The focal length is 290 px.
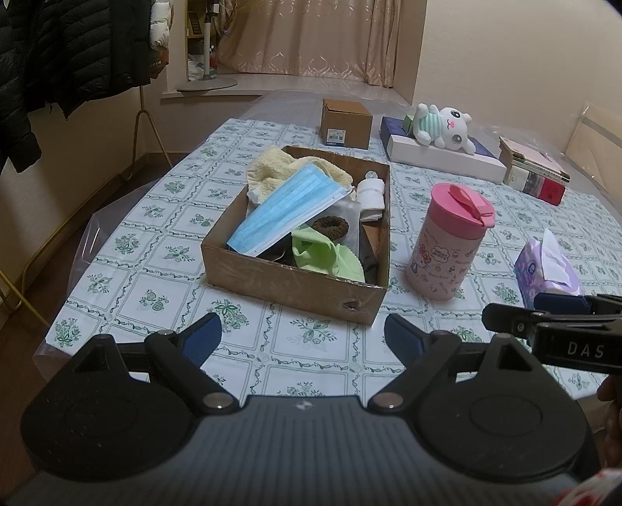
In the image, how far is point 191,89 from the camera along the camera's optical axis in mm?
1455

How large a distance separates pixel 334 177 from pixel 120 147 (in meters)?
1.483

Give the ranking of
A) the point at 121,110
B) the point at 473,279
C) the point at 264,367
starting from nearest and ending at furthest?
the point at 264,367 < the point at 473,279 < the point at 121,110

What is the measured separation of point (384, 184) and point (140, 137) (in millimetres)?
1619

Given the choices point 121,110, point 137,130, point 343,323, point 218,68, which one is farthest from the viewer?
point 218,68

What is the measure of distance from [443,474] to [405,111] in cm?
143.5

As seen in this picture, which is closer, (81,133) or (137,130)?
(81,133)

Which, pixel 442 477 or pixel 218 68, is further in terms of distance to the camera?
pixel 218 68

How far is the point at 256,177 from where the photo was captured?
43.2cm

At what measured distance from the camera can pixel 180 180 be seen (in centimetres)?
55.1

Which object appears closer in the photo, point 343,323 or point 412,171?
point 343,323

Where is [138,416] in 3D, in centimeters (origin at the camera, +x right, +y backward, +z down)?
(-3.7, -4.9, 3.8)

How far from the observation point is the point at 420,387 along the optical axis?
0.208ft

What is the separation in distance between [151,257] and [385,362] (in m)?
0.343

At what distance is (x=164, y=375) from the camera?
7.1 cm

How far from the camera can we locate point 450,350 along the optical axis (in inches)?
3.07

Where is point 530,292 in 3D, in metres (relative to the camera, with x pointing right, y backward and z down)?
(0.352, -0.343, 0.071)

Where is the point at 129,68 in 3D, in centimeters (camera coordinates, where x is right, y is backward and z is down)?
(-57.2, -69.5, -58.5)

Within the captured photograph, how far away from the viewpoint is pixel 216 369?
274mm

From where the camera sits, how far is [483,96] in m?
1.266

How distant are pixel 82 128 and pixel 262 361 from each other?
4.781 feet

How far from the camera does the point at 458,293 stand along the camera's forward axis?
381 mm

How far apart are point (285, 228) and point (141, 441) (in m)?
0.328
